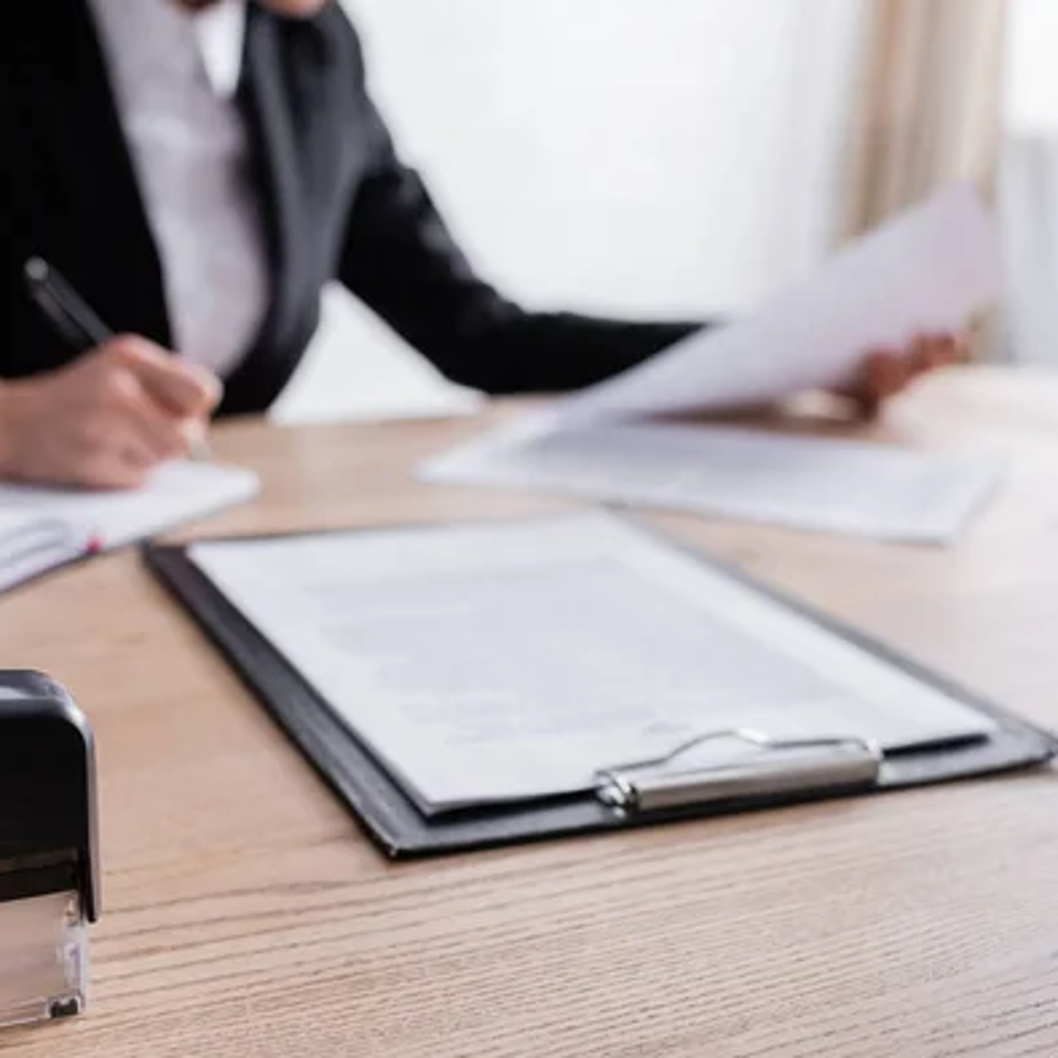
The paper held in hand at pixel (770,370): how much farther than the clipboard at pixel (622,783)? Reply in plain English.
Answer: Roughly 0.450 metres farther from the camera.
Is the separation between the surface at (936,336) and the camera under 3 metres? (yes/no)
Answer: yes
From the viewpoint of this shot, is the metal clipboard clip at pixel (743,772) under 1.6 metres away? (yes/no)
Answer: yes
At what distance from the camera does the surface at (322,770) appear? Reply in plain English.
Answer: I'd estimate 0.742 metres.
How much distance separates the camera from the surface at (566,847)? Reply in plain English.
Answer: It's about 0.710 metres away.
